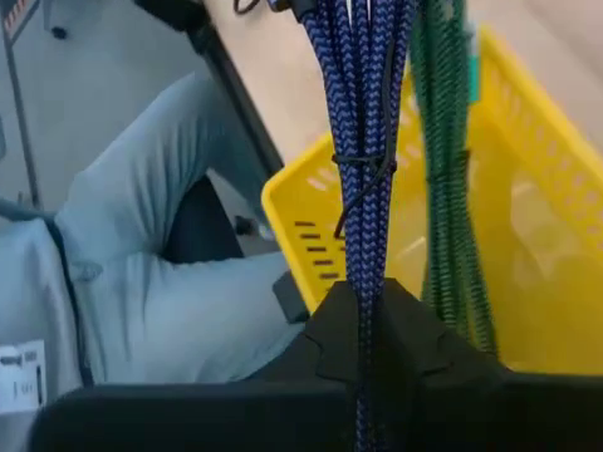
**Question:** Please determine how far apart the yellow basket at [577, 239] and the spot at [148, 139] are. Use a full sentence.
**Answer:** The estimated distance from the spot at [148, 139] to the yellow basket at [577, 239] is 74.0 cm.

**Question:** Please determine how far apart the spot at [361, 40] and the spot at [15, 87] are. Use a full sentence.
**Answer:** The estimated distance from the spot at [15, 87] to the spot at [361, 40] is 328.1 cm.

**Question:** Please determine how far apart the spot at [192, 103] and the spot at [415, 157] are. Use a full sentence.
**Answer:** The estimated distance from the spot at [415, 157] to the spot at [192, 103] is 68.6 cm.

